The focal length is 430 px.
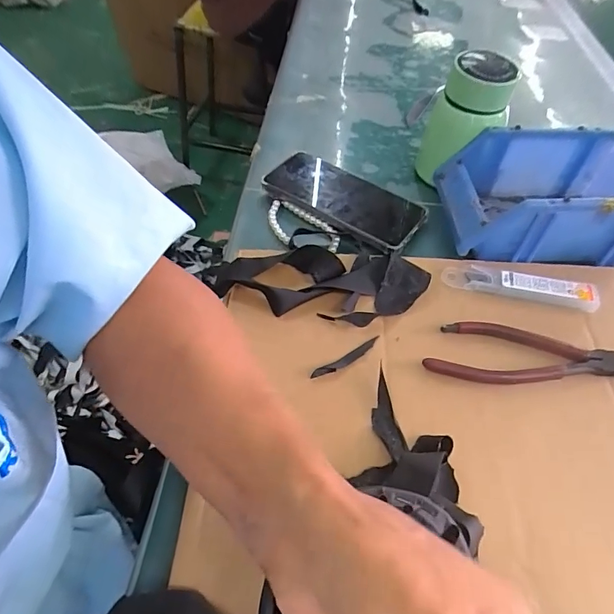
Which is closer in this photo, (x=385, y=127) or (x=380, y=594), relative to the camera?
(x=380, y=594)

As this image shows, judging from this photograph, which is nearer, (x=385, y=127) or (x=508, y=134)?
(x=508, y=134)

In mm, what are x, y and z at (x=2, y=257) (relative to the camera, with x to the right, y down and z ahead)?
(-123, -20, 175)

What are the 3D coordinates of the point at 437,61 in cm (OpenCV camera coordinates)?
(21.0, -39.4, 70.8)

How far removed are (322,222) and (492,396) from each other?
0.230 metres

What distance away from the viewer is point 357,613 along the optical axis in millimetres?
128

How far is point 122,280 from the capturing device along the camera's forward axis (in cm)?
20.8

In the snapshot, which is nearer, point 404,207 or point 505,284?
point 505,284

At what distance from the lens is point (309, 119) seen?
63.2cm

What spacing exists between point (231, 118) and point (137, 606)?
7.275 feet

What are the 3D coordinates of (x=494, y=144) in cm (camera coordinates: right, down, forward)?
(19.1, -16.5, 44.2)

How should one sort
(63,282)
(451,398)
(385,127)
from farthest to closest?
(385,127) > (451,398) > (63,282)

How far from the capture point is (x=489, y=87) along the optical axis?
1.345 ft

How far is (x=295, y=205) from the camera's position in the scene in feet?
1.458

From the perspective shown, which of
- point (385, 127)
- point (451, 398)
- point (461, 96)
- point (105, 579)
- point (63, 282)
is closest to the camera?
point (63, 282)

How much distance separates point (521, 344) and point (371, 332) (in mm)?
119

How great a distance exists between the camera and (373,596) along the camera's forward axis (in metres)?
0.127

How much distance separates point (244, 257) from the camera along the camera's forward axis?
15.31 inches

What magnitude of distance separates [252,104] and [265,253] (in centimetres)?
158.8

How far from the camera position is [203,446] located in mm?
189

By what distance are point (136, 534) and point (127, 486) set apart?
0.048 meters

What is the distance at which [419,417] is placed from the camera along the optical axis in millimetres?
294

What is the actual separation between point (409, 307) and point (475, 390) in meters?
0.086
